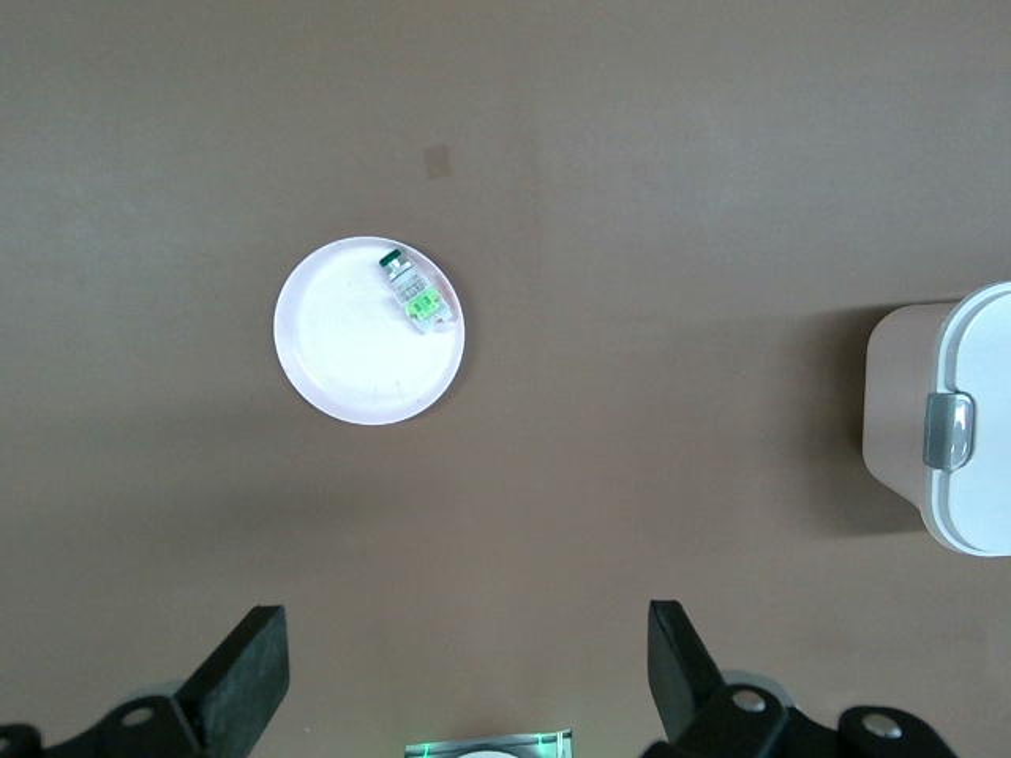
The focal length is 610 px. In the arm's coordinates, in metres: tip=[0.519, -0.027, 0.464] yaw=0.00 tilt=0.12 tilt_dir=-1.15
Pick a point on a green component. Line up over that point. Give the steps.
Green component: pixel (422, 303)
Spot straight below the gripper: (478, 358)
Gap right in the image ~ -0.051 m
Gap up in the image ~ 0.058 m
Image right, in the arm's axes = (cos(yaw), sin(yaw)) = (cos(0.00), sin(0.00)) = (1.000, 0.000)
Image up, in the arm's axes = (-sin(yaw), cos(yaw)) = (0.000, 1.000)
Move = gap right * image right + gap up * image up = -0.051 * (1.000, 0.000) + 0.058 * (0.000, 1.000) = (-0.051, 0.058) m
New position = tip + move = (0.519, -0.027) + (-0.051, 0.058) = (0.468, 0.031) m
Distance to move = sqrt((-0.051)**2 + 0.058**2) = 0.077 m
Already lined up (within 0.02 m)? 0.077 >= 0.02, so no
